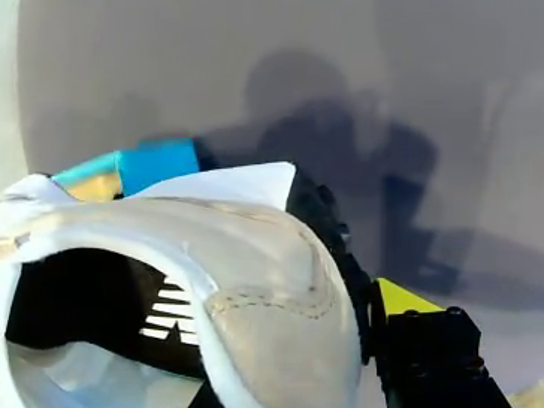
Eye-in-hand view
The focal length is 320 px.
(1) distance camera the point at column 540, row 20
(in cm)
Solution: The camera is 24.5 centimetres from the point at column 540, row 20.
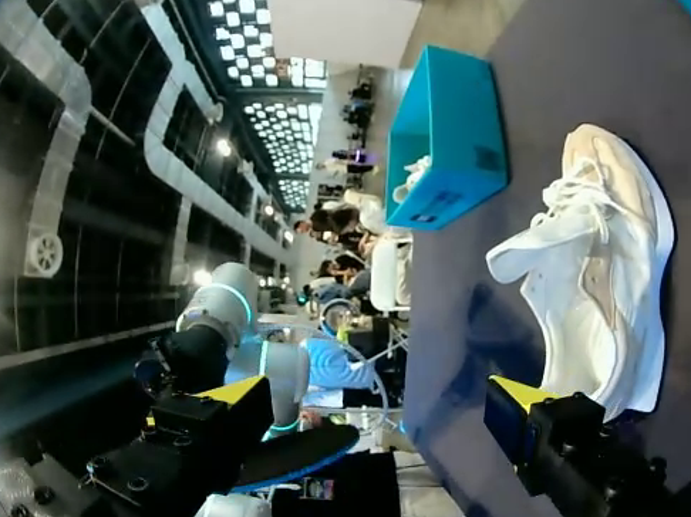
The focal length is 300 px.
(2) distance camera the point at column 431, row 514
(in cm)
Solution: The camera is 66.8 centimetres from the point at column 431, row 514.
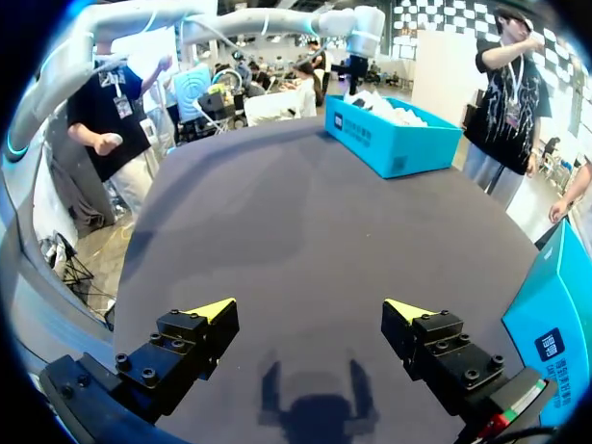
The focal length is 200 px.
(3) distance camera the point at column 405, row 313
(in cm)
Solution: The camera is 8.1 centimetres from the point at column 405, row 313.
